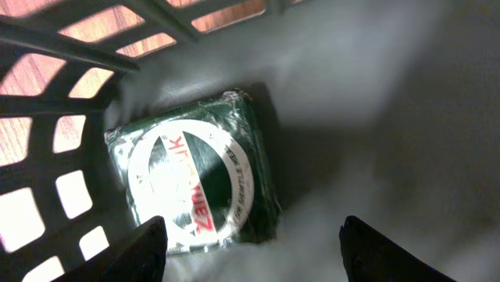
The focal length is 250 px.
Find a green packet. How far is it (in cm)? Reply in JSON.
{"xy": [188, 153], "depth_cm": 11.3}
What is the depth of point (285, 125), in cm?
13.0
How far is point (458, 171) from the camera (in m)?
0.126
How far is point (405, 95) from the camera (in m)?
0.123
